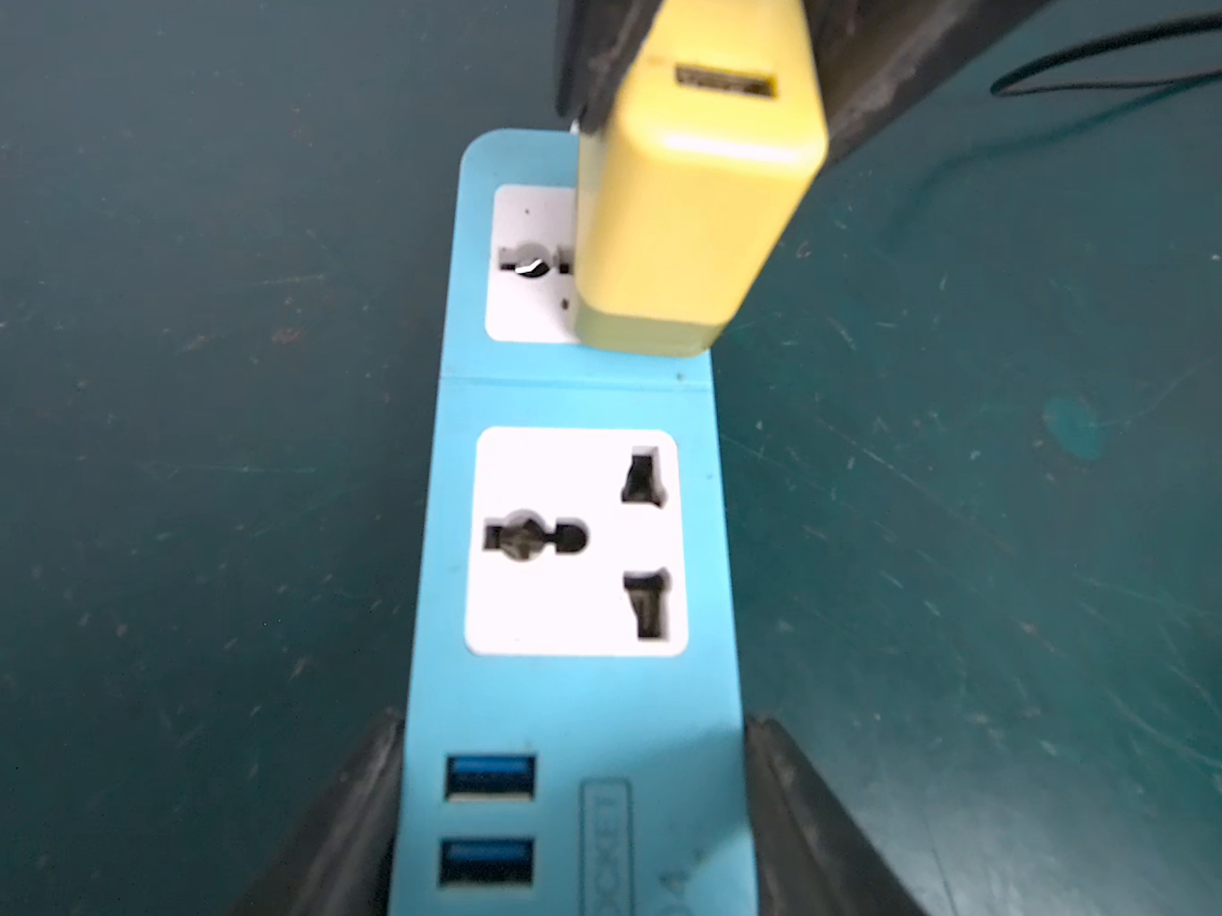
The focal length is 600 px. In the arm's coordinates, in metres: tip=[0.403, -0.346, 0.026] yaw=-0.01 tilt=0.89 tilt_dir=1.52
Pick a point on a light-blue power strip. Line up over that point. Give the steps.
Light-blue power strip: at (577, 838)
Spot straight below the gripper: (579, 755)
Error right in the picture: about -0.001 m
Error up in the picture: about -0.008 m
Picture right, in the arm's axes = (cos(yaw), sin(yaw)) = (cos(-0.01), sin(-0.01)) = (1.000, -0.010)
Picture up, in the arm's axes = (-sin(yaw), cos(yaw)) = (0.010, 1.000)
Move = error right * picture right + error up * picture up = -0.001 * (1.000, -0.010) + (-0.008) * (0.010, 1.000) = (-0.001, -0.008) m
New position = tip + move = (0.403, -0.346) + (-0.001, -0.008) = (0.402, -0.354) m
Length of the move = sqrt((-0.001)^2 + (-0.008)^2) = 0.008 m
Lined up to begin with (within 0.02 m)? 0.008 < 0.02, so yes
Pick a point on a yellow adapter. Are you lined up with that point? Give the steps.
Yellow adapter: at (702, 162)
Spot straight below the gripper: (579, 755)
Error right in the picture: about 0.011 m
Error up in the picture: about 0.059 m
Picture right, in the arm's axes = (cos(yaw), sin(yaw)) = (cos(-0.01), sin(-0.01)) = (1.000, -0.010)
Picture up, in the arm's axes = (-sin(yaw), cos(yaw)) = (0.010, 1.000)
Move = error right * picture right + error up * picture up = 0.011 * (1.000, -0.010) + 0.059 * (0.010, 1.000) = (0.012, 0.059) m
New position = tip + move = (0.403, -0.346) + (0.012, 0.059) = (0.415, -0.287) m
Length of the move = sqrt(0.012^2 + 0.059^2) = 0.060 m
Lined up (within 0.02 m)? 0.060 >= 0.02, so no
